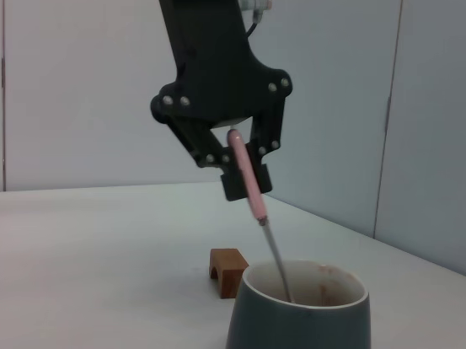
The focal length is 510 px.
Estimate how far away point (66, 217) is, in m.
0.70
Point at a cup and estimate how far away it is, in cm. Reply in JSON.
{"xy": [319, 332], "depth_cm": 27.8}
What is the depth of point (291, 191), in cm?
87.8
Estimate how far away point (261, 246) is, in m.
0.65
